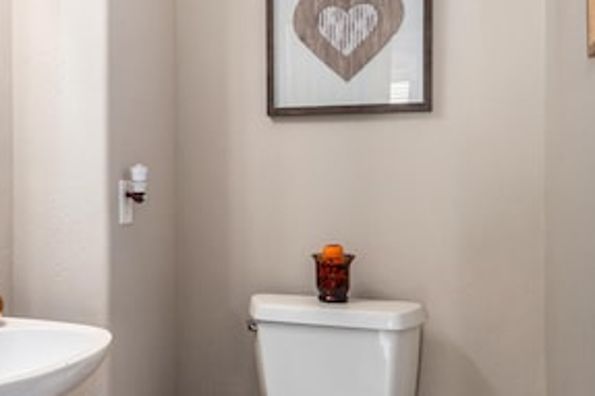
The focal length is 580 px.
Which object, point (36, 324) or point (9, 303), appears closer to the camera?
point (36, 324)

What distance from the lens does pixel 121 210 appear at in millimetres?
1598

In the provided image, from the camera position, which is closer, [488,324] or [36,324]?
[36,324]

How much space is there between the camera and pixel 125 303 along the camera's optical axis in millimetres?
1624

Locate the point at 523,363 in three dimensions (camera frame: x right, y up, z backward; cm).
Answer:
(63, -49, -186)

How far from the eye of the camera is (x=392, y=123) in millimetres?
1937

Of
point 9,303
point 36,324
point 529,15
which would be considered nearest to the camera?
point 36,324

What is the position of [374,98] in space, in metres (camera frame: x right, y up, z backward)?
(0.22, 0.31, -1.93)

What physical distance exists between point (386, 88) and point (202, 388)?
3.88 ft

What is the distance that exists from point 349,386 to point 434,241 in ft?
1.76

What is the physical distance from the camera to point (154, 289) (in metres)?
1.83

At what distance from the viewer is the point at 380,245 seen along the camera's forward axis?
1.93 m

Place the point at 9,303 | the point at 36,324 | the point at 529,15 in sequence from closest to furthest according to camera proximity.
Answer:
the point at 36,324 < the point at 9,303 < the point at 529,15

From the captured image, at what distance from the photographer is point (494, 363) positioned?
1.87 m

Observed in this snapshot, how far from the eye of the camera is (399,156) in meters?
1.93

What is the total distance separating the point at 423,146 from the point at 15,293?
1.32 metres

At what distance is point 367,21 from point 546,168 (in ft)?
2.23

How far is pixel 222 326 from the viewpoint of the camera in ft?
6.52

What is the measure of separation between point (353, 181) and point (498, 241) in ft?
1.48

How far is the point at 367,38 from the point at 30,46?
1.05m

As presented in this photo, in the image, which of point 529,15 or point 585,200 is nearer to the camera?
point 585,200

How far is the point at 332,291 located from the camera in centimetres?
175

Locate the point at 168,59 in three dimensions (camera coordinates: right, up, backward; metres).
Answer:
(-0.46, 0.48, -1.98)
